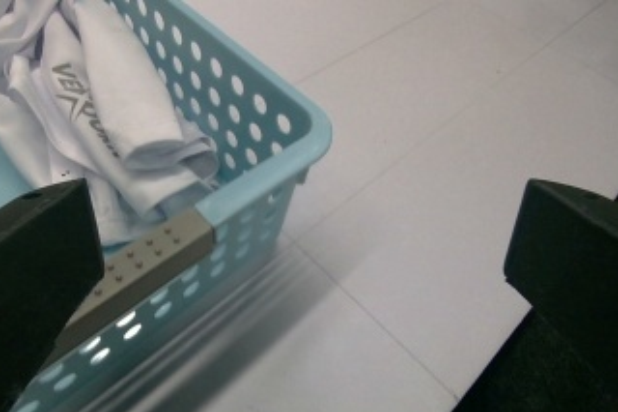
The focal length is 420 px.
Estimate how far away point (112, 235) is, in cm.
20.4
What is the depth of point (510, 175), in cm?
26.8
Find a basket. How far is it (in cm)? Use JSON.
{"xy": [267, 128], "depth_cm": 18.3}
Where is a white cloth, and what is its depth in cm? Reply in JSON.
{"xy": [72, 95], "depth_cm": 21.2}
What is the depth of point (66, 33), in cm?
22.5
